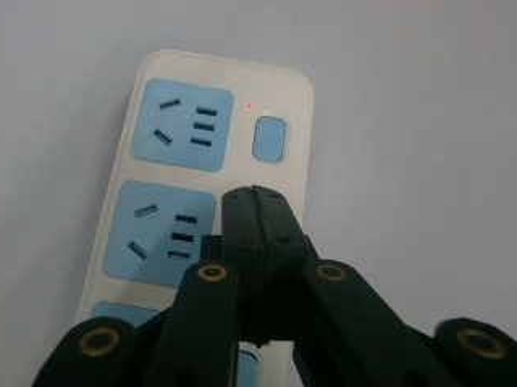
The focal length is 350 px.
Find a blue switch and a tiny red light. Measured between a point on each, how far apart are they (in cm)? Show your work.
Blue switch: at (269, 139), depth: about 13.4 cm
Tiny red light: at (264, 112), depth: about 13.6 cm
Gap across the image: about 1.1 cm
Depth gap = 13.6 - 13.4 = 0.2 cm
Straight-line distance = sqrt(gap across the image^2 + depth gap^2) = sqrt(1.1^2 + 0.2^2) = 1.1 cm
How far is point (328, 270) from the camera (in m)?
0.073
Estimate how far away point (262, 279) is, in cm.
7.8
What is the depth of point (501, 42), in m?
0.180
